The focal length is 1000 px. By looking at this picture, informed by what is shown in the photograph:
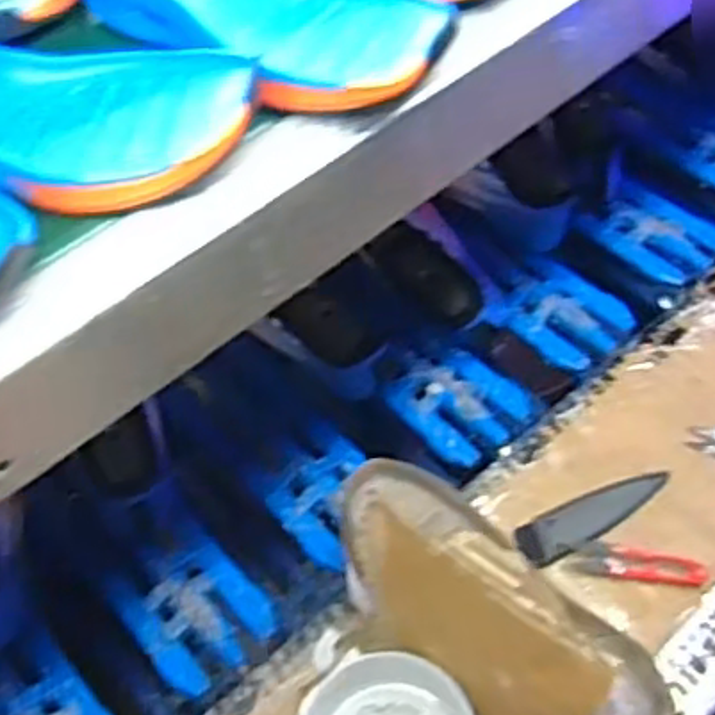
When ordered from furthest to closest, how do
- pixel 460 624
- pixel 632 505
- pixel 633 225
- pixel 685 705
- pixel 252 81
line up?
pixel 633 225 > pixel 632 505 > pixel 685 705 > pixel 460 624 > pixel 252 81

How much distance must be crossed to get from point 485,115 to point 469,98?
0.064ft

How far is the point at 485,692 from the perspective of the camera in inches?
24.60

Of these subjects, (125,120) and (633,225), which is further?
(633,225)

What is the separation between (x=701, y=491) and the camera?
77.1 cm

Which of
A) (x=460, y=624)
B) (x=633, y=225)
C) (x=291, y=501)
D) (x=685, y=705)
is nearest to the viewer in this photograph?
(x=460, y=624)

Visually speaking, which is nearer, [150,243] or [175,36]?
[150,243]

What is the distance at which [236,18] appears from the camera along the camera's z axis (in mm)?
526

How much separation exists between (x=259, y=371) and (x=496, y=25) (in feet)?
1.544

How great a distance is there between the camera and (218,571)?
817 millimetres

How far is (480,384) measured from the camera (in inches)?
35.16

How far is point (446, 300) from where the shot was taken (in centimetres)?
88.6

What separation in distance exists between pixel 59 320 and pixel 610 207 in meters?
0.671

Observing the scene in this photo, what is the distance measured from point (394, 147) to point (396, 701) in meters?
0.377

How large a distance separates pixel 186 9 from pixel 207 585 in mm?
466

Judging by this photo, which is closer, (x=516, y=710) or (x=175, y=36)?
(x=175, y=36)

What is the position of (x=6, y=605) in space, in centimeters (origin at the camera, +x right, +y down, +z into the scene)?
(-27.1, 19.1, 79.6)

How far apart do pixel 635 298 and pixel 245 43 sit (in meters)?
0.633

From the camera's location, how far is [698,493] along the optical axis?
0.771 m

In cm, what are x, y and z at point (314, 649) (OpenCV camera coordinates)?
(-3.0, 21.1, 73.1)

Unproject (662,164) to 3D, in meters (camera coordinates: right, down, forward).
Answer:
(0.324, -0.205, 1.039)

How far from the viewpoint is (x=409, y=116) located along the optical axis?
1.695ft

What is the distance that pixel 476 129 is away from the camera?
0.554 metres
